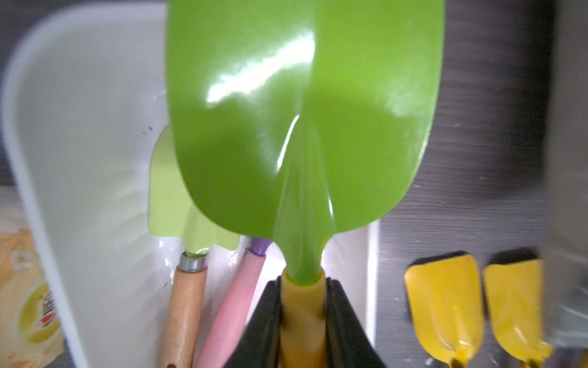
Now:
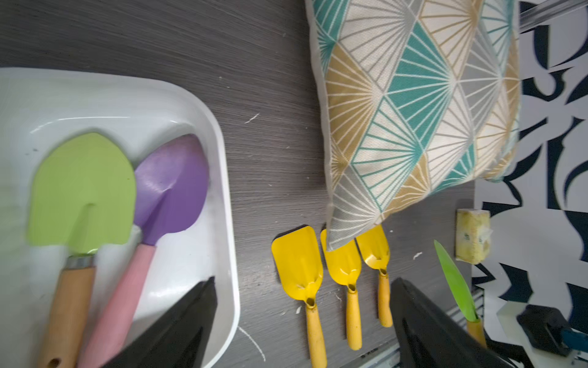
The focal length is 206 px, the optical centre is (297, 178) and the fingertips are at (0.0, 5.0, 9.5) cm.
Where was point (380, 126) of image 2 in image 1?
out of view
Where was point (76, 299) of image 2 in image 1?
[189, 304]
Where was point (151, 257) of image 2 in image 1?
[259, 270]
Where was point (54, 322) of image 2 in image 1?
[170, 325]
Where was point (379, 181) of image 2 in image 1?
out of view
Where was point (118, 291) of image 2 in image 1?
[226, 305]
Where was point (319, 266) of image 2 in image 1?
[479, 318]
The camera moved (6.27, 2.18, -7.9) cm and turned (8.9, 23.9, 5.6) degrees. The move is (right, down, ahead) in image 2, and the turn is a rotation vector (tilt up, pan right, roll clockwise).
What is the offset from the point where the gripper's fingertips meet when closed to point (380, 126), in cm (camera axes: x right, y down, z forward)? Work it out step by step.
Same point in image 1: out of view, so can't triangulate
Estimated depth: about 21.5 cm
Right of the camera: about 8.6 cm
Down from the camera: about -5.1 cm
From the fingertips = (right, down, depth) - fingertips = (8.6, -5.1, 21.5) - (0.0, 5.0, 9.5) = (8.6, -10.1, 12.0) cm
Between the fingers? no
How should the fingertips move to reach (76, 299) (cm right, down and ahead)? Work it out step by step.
Same point in image 1: (189, 304)
Lens distortion: small
Without the rotation = (189, 304) rotated by (-8.9, -23.9, -5.6) degrees = (28, 451)
Disparity in y = 451 - 299 = 152 px
Pixels from centre = 451 - 178 = 273 px
Depth = (focal length * move down - pixels from centre * move ahead) / disparity = (206 * 2.18 - 273 * (-7.9)) / 152 = (449.08 - (-2156.7)) / 152 = 2605.78 / 152 = 17.1 cm
Right of the camera: about -18.5 cm
Down from the camera: about 9.4 cm
From the fingertips = (right, down, depth) - fingertips = (-18.5, 9.4, 17.1) - (0.0, 5.0, 9.5) = (-18.5, 4.4, 7.6) cm
Between the fingers? no
